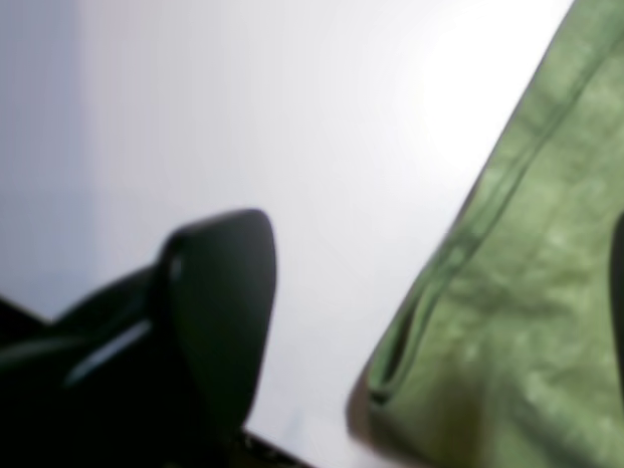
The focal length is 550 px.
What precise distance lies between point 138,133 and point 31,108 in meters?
0.03

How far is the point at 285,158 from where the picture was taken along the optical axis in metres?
0.18

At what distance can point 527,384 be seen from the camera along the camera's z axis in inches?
6.04

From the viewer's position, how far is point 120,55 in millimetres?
188

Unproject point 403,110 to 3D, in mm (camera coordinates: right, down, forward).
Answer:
(30, -40, 179)

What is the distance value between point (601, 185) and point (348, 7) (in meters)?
0.10

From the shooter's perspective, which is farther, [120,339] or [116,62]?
[116,62]

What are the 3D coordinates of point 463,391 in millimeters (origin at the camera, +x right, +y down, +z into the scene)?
(45, 47, 156)

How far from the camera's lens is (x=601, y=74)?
177 millimetres

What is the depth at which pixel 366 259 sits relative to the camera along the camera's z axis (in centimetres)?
17.0

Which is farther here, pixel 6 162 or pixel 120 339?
pixel 6 162

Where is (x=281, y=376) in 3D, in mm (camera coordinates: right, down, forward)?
(-8, 42, 164)

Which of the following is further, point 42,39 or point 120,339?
point 42,39

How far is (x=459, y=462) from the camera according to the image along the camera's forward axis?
0.15 meters

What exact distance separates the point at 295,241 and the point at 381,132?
4.4 centimetres

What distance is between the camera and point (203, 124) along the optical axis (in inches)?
7.15

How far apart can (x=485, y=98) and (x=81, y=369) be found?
151mm

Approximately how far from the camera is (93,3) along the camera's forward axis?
0.19 metres

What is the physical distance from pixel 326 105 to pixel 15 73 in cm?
8.9

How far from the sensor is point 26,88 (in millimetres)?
187

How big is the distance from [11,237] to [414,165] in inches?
4.59
